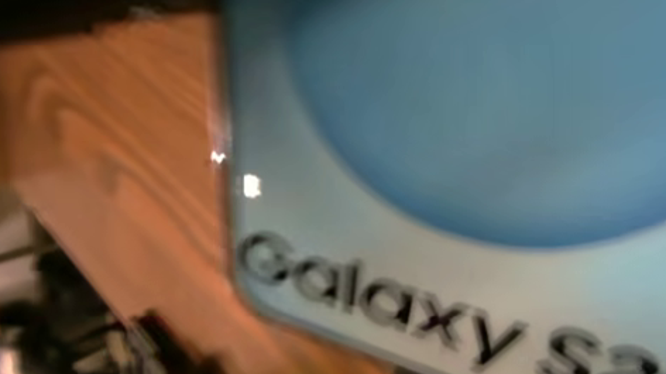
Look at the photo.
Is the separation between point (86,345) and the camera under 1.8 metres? No.
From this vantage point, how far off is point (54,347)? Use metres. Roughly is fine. 2.07
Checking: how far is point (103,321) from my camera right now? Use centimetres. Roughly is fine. 226
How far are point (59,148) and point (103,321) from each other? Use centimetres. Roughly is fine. 208
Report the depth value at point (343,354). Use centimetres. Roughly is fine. 25
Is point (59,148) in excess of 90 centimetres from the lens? No.
